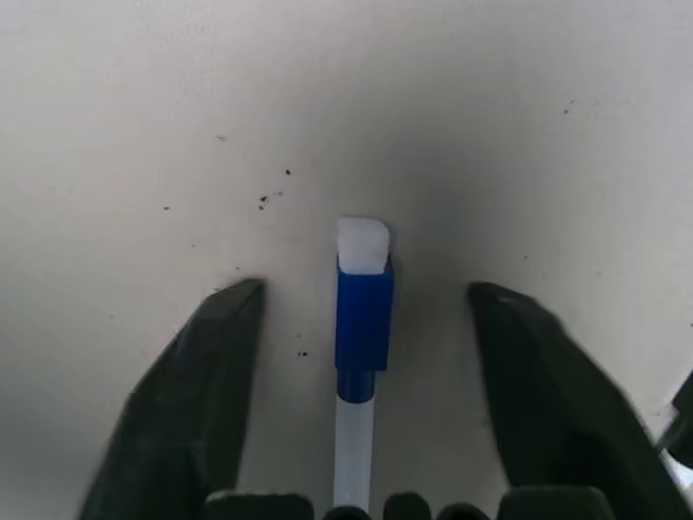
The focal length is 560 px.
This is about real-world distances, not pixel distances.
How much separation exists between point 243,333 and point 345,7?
60 mm

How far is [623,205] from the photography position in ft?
0.37

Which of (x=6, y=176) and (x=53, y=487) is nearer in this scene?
(x=6, y=176)

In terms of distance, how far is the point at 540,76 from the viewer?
10.3 centimetres

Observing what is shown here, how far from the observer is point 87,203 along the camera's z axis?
0.11 meters

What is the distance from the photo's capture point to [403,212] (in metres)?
0.11

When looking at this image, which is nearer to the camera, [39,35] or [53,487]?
[39,35]

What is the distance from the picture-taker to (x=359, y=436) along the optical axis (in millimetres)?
136

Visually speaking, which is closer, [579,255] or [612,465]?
[612,465]

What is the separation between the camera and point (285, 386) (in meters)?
0.13

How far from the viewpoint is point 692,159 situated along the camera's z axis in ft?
0.36

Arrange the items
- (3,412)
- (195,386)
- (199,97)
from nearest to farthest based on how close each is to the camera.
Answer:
1. (195,386)
2. (199,97)
3. (3,412)

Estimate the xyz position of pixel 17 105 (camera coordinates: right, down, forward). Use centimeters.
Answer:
(-6.2, -2.9, 10.2)

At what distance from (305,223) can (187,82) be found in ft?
0.12

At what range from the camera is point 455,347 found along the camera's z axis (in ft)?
0.42

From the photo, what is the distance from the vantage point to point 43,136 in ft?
0.34

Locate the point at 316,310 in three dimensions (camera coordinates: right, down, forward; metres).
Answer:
(-0.007, 0.011, 0.123)

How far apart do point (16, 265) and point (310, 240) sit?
0.210 ft

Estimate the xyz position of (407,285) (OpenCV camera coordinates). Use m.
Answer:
(0.013, 0.005, 0.121)

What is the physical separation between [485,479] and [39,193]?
0.410ft

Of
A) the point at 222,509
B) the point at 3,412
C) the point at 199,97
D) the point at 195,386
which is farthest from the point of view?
the point at 3,412

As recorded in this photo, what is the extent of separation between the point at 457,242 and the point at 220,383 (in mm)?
57

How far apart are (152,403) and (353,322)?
1.88 inches
